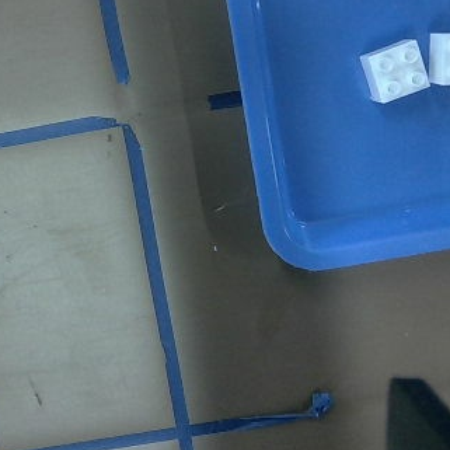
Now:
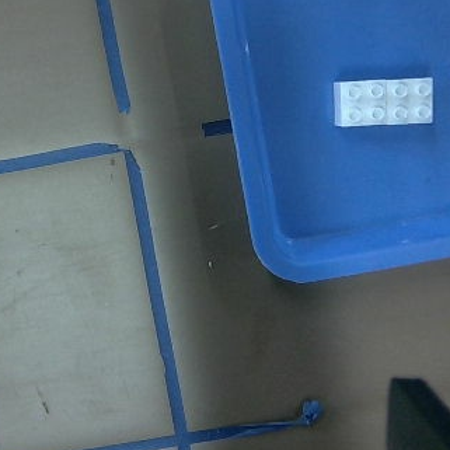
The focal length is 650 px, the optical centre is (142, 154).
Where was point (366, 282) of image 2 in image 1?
[384, 268]
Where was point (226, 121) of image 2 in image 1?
[235, 93]
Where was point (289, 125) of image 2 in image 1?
[304, 98]
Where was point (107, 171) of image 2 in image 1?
[103, 148]
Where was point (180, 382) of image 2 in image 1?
[181, 372]
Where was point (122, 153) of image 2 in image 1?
[120, 128]
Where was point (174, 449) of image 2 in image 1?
[175, 442]
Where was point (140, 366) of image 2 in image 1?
[139, 356]
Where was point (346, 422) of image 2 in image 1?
[359, 415]
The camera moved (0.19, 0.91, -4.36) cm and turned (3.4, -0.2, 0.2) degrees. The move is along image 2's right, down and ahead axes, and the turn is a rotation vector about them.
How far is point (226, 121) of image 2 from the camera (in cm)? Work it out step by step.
Same point in image 1: (235, 93)
Lens distortion: small
Corrected for the turn = (235, 93) rotated by (-3.4, 0.2, -0.2) degrees = (237, 131)
Shift in x = 237 − 226 = 11 px
Pixels from centre = 237 − 142 = 95 px
Depth = (focal length × move right − pixels from centre × move ahead) ÷ shift = (650 × 0.19 − 95 × (-4.36)) ÷ 11 = (123.5 − (-414.2)) ÷ 11 = 537.7 ÷ 11 = 48.9 cm
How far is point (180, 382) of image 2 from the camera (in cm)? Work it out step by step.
Same point in image 1: (181, 372)
Lens distortion: small
Corrected for the turn = (181, 372) rotated by (-3.4, 0.2, -0.2) degrees = (185, 416)
Shift in y = 416 − 382 = 34 px
Pixels from centre = 416 − 154 = 262 px
Depth = (focal length × move down − pixels from centre × move ahead) ÷ shift = (650 × 0.91 − 262 × (-4.36)) ÷ 34 = (591.5 − (-1142.32)) ÷ 34 = 1733.82 ÷ 34 = 51.0 cm
